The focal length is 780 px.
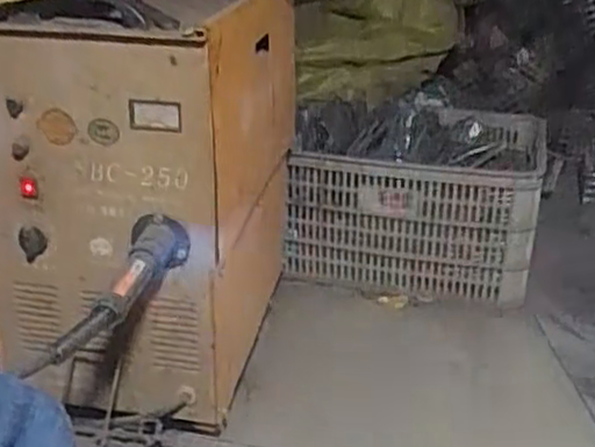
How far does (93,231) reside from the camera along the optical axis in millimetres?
1067

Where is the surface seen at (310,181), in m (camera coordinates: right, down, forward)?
(0.028, -0.090, 1.644)

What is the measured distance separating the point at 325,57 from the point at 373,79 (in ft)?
0.48

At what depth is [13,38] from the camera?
95.6 centimetres

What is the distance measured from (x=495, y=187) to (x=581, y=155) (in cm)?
89.8

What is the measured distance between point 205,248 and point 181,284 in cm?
7.6

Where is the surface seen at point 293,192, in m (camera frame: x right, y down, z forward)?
(-0.009, -0.066, 1.670)

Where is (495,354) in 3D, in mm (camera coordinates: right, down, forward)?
(390, 258, 1544)

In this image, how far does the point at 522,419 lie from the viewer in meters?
1.40

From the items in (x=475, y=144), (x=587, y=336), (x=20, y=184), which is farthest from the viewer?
(x=475, y=144)

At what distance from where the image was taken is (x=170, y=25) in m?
0.93

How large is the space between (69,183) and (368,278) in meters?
0.84

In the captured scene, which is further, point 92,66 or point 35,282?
point 35,282

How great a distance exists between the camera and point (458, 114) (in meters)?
1.93

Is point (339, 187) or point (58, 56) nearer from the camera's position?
point (58, 56)

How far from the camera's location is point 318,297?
172.3cm

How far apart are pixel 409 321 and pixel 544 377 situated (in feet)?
1.03

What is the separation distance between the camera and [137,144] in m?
1.01

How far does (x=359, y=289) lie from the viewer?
5.710 feet

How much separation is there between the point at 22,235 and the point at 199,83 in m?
0.35

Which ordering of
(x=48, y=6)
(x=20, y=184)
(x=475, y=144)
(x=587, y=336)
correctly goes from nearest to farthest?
(x=48, y=6)
(x=20, y=184)
(x=587, y=336)
(x=475, y=144)

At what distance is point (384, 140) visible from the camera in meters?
1.81

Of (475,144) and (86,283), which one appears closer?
(86,283)
